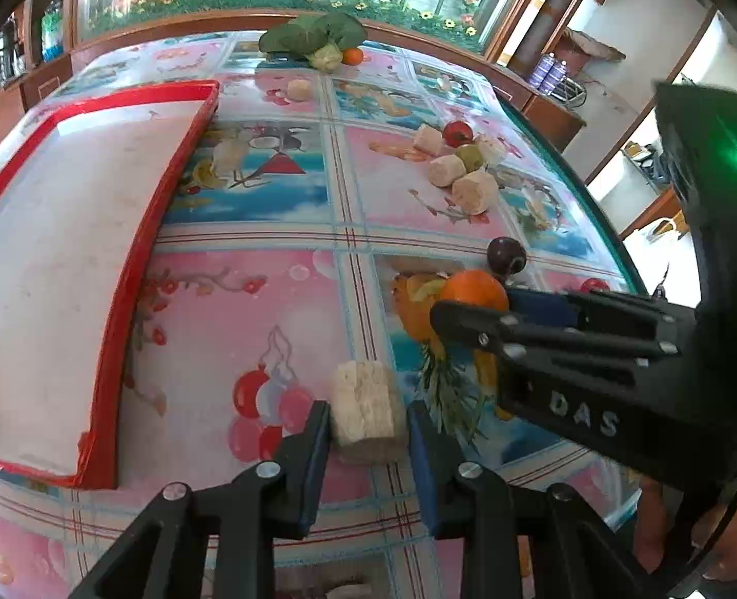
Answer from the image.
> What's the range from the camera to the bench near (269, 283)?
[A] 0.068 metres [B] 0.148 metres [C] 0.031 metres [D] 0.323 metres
B
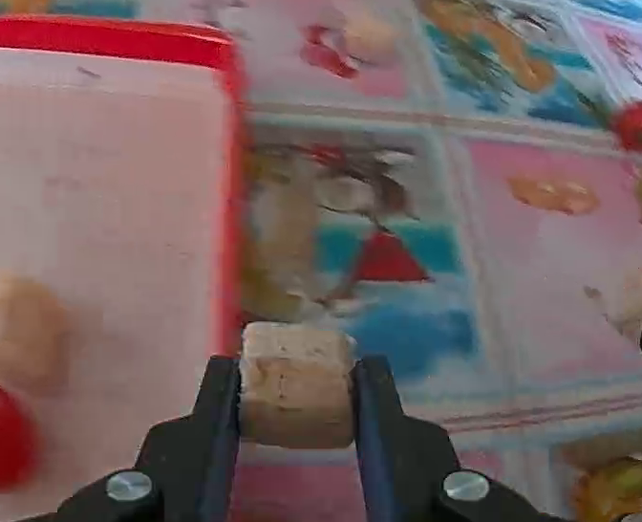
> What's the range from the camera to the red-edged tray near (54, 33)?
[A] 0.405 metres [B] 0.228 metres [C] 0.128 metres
B
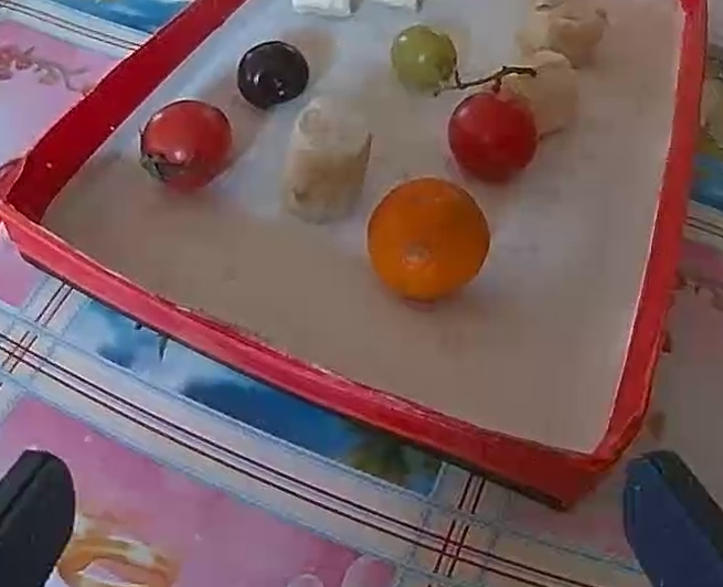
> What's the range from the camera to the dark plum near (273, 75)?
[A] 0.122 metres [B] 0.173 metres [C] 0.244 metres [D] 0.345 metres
C
